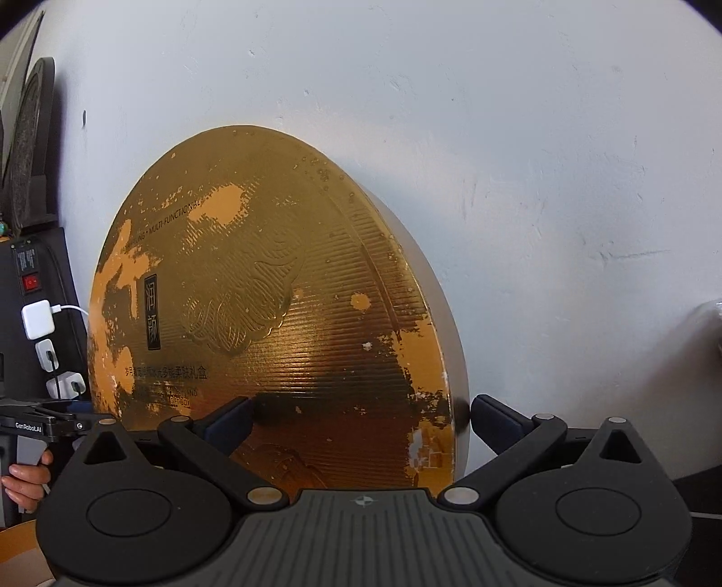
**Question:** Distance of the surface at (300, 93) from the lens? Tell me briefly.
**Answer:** The camera sees the surface at (300, 93) at a depth of 19.7 cm.

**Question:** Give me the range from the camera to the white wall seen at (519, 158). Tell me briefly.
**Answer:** From the viewpoint of this photo, the white wall seen at (519, 158) is 16.3 cm away.

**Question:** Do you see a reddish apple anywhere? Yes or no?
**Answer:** no

